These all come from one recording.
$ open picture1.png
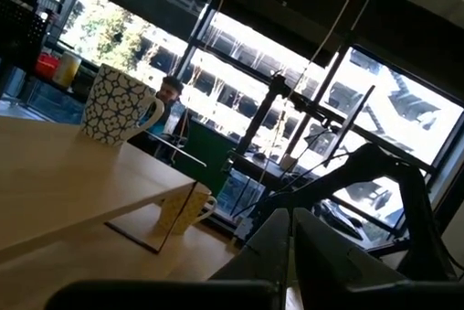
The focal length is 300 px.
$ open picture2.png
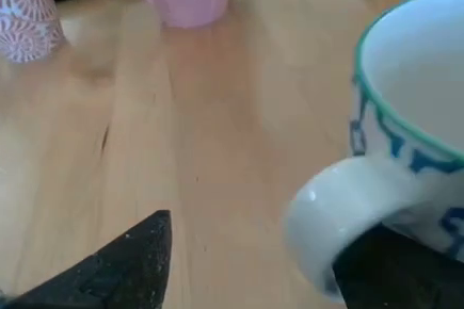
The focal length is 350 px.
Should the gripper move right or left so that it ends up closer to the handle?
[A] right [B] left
[A] right
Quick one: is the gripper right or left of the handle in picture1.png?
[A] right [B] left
[A] right
